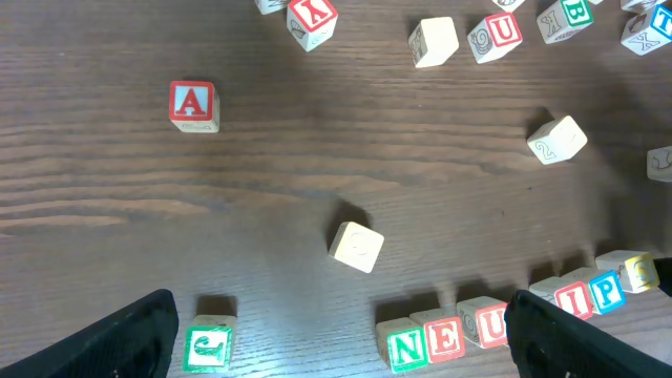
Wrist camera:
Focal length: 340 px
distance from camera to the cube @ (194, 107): 241 mm
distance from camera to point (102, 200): 256 mm
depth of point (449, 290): 296 mm
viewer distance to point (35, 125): 254 mm
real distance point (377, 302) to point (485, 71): 239 mm
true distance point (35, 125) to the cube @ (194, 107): 127 mm
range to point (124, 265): 254 mm
